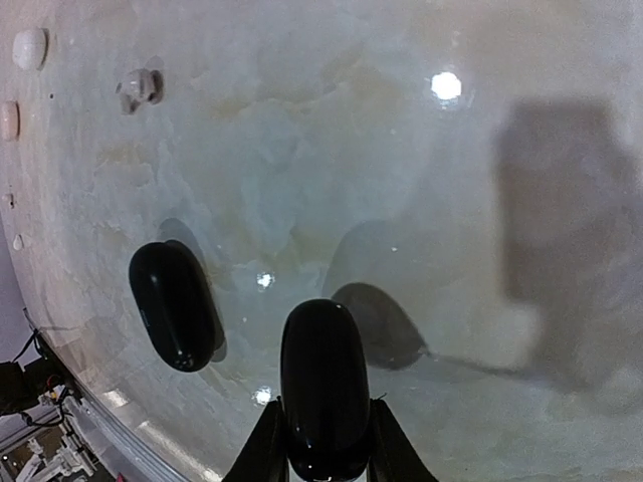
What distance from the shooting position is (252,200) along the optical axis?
4.89 inches

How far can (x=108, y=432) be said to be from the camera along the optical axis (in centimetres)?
42.1

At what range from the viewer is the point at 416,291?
103 millimetres

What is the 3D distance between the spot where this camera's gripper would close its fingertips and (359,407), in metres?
0.026

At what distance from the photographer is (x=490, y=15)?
69 mm

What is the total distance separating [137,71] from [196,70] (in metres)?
0.033

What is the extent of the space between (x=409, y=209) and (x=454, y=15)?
0.057 meters

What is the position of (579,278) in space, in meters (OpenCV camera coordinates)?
(0.071, 0.011, 0.076)

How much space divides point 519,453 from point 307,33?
0.548 ft

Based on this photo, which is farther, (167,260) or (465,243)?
(167,260)

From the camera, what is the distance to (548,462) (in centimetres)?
9.3

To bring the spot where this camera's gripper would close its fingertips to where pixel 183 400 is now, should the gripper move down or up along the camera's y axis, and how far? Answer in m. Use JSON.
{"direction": "down", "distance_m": 0.060}

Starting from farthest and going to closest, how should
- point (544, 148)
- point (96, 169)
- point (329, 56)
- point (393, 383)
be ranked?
point (96, 169) → point (393, 383) → point (329, 56) → point (544, 148)

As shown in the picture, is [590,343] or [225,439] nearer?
[590,343]

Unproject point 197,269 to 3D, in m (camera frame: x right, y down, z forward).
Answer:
(-0.059, 0.014, 0.153)

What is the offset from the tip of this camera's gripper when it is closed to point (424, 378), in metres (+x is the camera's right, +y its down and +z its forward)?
(0.034, -0.004, 0.017)

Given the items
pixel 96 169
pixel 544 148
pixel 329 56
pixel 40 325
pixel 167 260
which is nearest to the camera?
pixel 544 148

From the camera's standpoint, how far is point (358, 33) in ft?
0.287

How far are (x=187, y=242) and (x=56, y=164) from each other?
0.185m

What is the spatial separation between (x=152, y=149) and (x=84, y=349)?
0.311 m

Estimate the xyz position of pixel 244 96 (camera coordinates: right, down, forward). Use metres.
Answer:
(-0.028, -0.051, 0.113)

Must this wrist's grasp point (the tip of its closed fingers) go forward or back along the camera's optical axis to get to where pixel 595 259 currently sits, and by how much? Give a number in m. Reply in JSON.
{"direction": "back", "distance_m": 0.020}

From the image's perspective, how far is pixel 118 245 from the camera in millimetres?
190

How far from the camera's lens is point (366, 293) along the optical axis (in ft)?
0.367

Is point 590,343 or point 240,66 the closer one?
point 590,343

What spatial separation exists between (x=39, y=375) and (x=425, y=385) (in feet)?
2.146

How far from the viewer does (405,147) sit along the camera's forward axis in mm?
92
